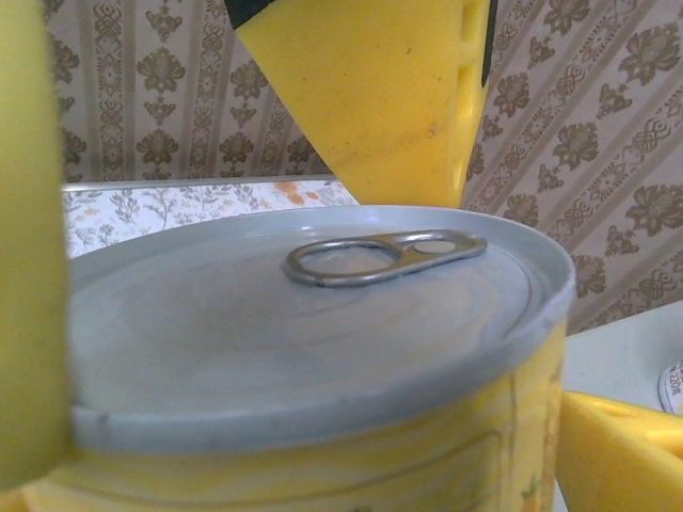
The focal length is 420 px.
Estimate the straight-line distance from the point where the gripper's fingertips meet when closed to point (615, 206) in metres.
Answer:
0.625

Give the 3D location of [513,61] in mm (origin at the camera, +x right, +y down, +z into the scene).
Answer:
(276, -317, 672)

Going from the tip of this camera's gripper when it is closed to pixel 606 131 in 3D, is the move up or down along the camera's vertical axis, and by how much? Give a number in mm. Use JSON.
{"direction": "up", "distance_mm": 209}

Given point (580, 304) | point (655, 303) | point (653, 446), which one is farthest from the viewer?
point (580, 304)

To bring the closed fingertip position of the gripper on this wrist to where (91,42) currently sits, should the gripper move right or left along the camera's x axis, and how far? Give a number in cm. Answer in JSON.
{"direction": "left", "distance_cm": 34.3}

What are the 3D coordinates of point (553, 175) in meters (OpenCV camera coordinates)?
(0.326, -0.125, 0.646)

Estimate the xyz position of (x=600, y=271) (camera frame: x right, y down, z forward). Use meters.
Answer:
(0.375, 0.023, 0.606)

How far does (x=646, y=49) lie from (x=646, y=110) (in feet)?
0.246

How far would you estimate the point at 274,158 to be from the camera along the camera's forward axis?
0.858 m

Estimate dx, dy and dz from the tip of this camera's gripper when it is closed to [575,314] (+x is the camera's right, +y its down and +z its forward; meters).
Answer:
(0.358, 0.055, 0.550)

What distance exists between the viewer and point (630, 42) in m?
0.538

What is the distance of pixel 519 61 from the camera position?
666mm

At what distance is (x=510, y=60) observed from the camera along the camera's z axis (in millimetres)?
677

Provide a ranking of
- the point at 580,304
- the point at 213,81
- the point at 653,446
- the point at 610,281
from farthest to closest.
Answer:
the point at 213,81
the point at 580,304
the point at 610,281
the point at 653,446

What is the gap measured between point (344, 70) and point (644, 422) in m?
0.088

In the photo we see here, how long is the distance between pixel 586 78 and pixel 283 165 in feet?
1.847

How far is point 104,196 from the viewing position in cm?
62.5

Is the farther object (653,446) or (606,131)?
(606,131)

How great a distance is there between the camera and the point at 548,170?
2.137ft

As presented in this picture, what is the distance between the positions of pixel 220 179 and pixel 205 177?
0.029m

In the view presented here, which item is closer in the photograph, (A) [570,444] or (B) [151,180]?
(A) [570,444]

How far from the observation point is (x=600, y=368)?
19.0 cm

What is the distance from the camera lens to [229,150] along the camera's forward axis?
793 mm

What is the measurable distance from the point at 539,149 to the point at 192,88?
1.855ft

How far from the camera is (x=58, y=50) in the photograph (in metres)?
0.546

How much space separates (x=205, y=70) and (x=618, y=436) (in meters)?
0.724
